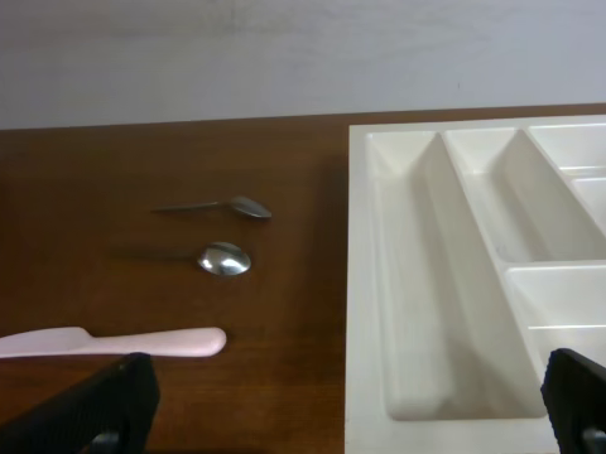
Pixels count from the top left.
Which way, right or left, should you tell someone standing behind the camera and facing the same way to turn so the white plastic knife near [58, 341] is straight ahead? left
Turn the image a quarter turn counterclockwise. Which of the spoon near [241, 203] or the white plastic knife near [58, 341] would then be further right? the white plastic knife
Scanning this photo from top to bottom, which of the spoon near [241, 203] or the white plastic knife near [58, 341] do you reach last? the white plastic knife
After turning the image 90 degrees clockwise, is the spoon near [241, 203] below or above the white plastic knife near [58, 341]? below
